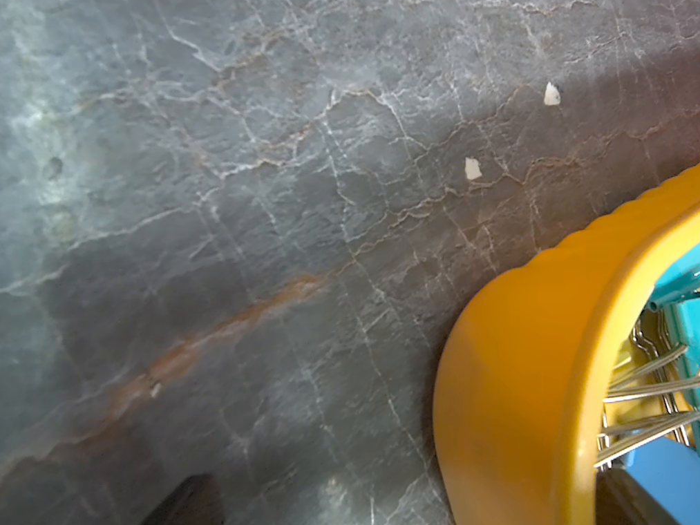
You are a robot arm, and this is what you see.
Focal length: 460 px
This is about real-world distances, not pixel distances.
> Distance between point (693, 35) and point (198, 240) please
about 24.4 centimetres
> How distant is point (347, 177) from point (481, 114)?
about 5.6 centimetres
> What is the depth value of point (44, 30)?
about 10.5 centimetres
> dist point (677, 284) to point (580, 333)?
about 11.3 centimetres
> From the camera, how far is point (693, 35)?
about 20.5 centimetres
